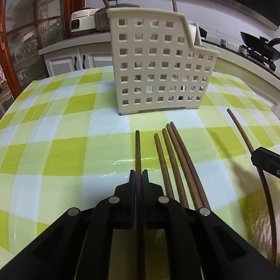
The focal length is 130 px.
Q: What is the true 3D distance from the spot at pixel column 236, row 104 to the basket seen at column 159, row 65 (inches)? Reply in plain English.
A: Measured in 3D, the distance from the spot at pixel column 236, row 104 to the basket seen at column 159, row 65 is 8.8 in.
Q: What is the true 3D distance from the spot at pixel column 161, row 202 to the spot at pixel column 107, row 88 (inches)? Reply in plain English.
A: Measured in 3D, the distance from the spot at pixel column 161, row 202 to the spot at pixel column 107, row 88 is 9.5 in.
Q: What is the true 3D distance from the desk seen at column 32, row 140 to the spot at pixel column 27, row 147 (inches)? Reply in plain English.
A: Measured in 3D, the distance from the desk seen at column 32, row 140 to the spot at pixel column 27, row 147 is 0.6 in.
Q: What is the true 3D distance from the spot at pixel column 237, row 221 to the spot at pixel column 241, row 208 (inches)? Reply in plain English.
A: Measured in 3D, the distance from the spot at pixel column 237, row 221 to the spot at pixel column 241, row 208 is 0.7 in.
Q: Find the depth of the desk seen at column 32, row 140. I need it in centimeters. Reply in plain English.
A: The z-distance from the camera to the desk seen at column 32, row 140 is 16.0 cm.
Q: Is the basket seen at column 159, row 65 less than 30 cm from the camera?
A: yes
